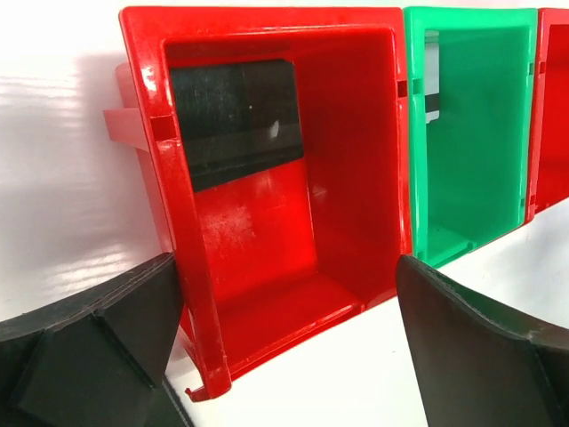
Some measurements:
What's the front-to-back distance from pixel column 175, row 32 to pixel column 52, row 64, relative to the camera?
2.0 inches

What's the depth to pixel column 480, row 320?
3.1 inches

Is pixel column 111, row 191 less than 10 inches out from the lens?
Yes

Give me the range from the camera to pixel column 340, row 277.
9.6 inches

